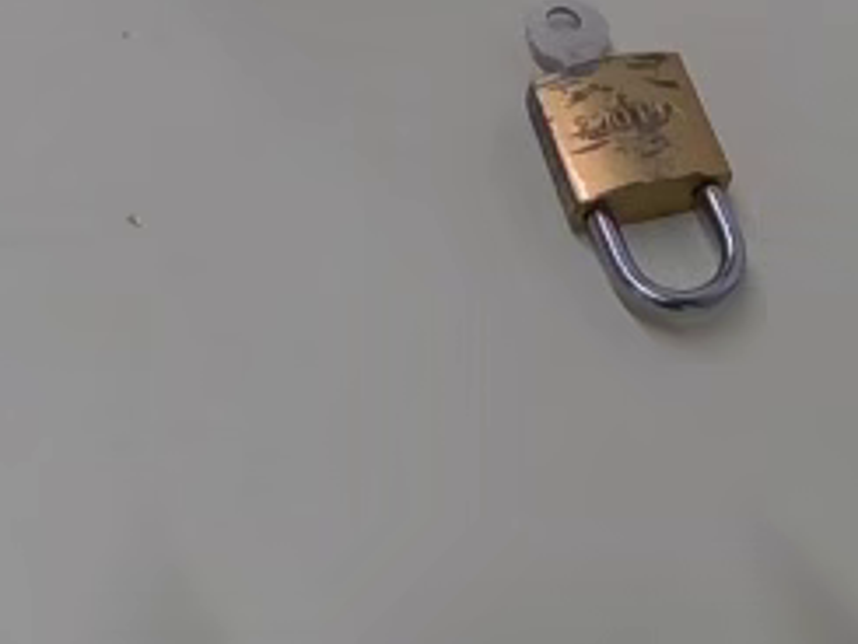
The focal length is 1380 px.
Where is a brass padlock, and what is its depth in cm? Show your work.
Position in the image: (625, 134)
Edges: (554, 182), (708, 124)
Size in pixels = √((708 - 554)² + (182 - 124)²) = 165 px
Actual size ≈ 2.4 cm
Depth = focal length · actual size / size in pixels = 1380 · 2.4 / 165 = 20.1 cm
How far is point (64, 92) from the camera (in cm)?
21.2
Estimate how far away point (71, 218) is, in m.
0.201
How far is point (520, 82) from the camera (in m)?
0.213
